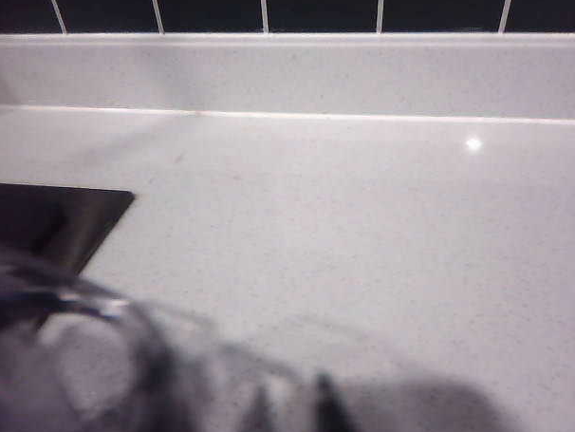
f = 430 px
In the real scene, pixel column 140, row 30 and pixel column 327, row 104 are separated by 14.7 cm, point to point.
From the camera's viewpoint, the farther of pixel column 296, row 252 and pixel column 209, row 354 is pixel column 296, row 252.
As for pixel column 463, row 99 and pixel column 303, row 302, the farther away is pixel column 463, row 99.
